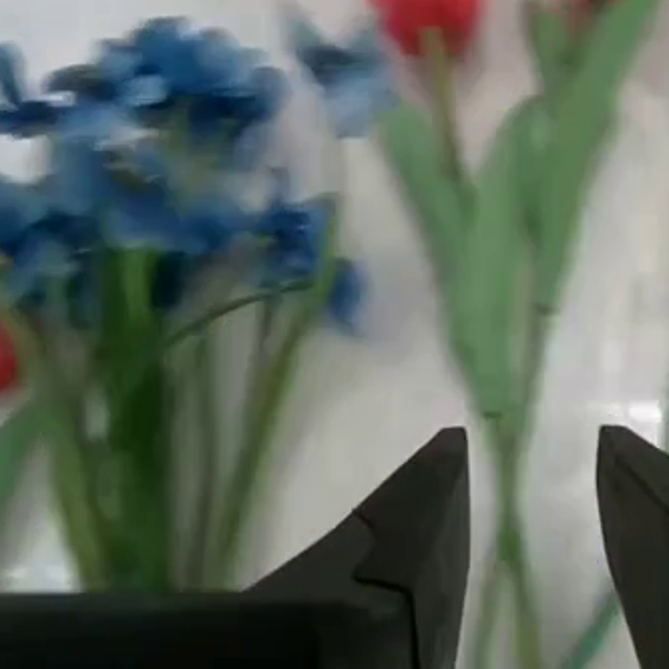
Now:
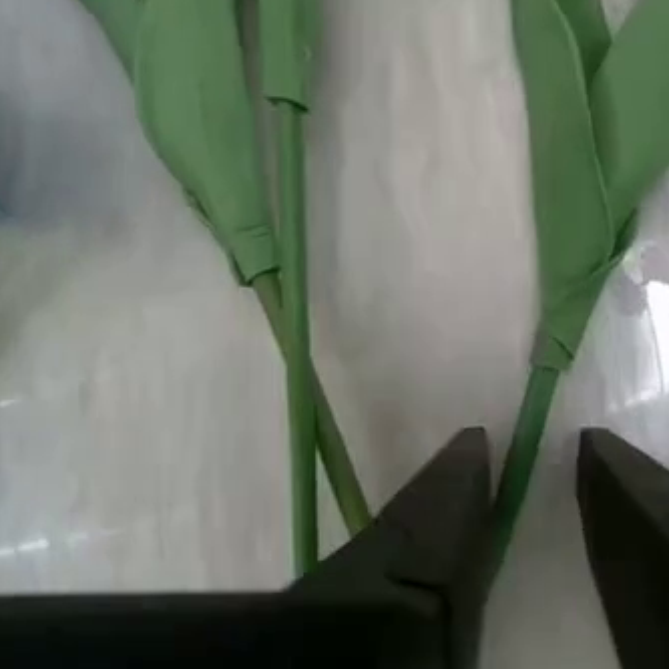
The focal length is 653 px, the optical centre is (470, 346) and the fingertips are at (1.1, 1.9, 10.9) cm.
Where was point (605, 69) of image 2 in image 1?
out of view
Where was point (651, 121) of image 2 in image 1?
out of view
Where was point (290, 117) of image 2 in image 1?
[536, 316]
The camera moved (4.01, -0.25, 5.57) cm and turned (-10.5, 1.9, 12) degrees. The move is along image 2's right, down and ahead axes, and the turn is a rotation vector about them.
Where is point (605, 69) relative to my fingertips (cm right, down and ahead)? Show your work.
Same point in image 1: out of view, so can't triangulate
Estimated depth ≈ 10.9 cm
Right of the camera = (x − centre x) × depth ÷ focal length = (605 − 470) × 10.9 ÷ 653 = 2.3 cm
Down from the camera = (y − centre y) × depth ÷ focal length = (69 − 346) × 10.9 ÷ 653 = -4.6 cm
Offset = (right, down, depth) − fingertips = (2.3, -4.6, 10.9) − (1.1, 1.9, 10.9) = (1.2, -6.5, 0.0) cm
Between the fingers? no
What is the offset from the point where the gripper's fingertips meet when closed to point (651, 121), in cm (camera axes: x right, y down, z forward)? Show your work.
Same point in image 1: out of view, so can't triangulate
Estimated depth ≈ 10.8 cm
Right of the camera = (x − centre x) × depth ÷ focal length = (651 − 470) × 10.8 ÷ 653 = 3.0 cm
Down from the camera = (y − centre y) × depth ÷ focal length = (121 − 346) × 10.8 ÷ 653 = -3.7 cm
Offset = (right, down, depth) − fingertips = (3.0, -3.7, 10.8) − (1.1, 1.9, 10.9) = (1.9, -5.6, -0.1) cm
Between the fingers? no
